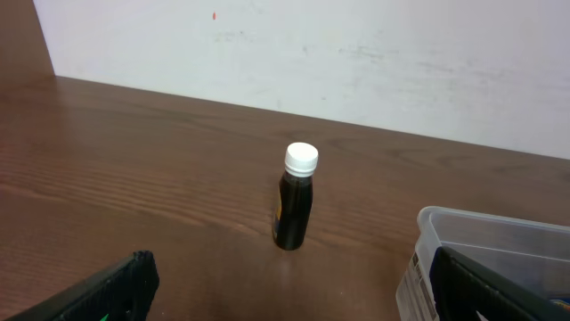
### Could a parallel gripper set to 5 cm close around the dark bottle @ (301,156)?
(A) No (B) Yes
B

